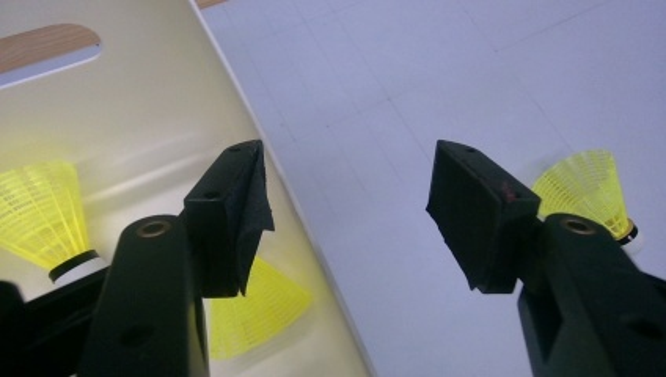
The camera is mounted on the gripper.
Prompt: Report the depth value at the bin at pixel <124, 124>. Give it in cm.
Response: Around 23 cm.

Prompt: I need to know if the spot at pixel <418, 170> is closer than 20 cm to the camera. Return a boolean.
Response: False

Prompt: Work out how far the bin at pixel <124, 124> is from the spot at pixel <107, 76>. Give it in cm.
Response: Around 5 cm.

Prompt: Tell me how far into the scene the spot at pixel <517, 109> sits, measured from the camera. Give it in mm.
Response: Around 302 mm.

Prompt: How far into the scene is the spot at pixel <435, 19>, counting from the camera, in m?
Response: Around 0.32 m.

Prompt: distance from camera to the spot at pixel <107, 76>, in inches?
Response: Around 8 in.

